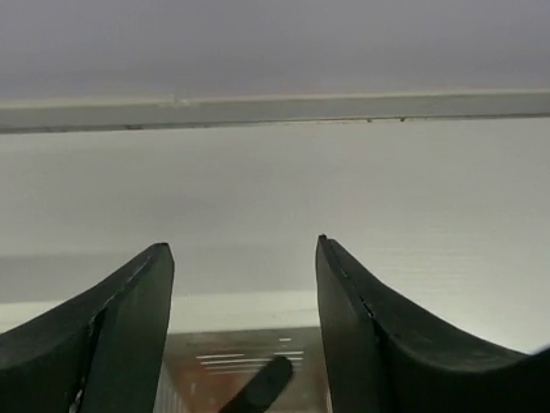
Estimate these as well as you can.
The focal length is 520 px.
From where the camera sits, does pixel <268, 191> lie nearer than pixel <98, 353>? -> No.
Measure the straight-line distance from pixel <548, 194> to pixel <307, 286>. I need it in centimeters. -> I get 19.0 cm.
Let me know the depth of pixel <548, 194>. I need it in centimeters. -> That's 37.9 cm.
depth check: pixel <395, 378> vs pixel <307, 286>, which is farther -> Pixel <307, 286> is deeper.
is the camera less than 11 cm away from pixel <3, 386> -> Yes.
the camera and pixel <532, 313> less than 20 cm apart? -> No.
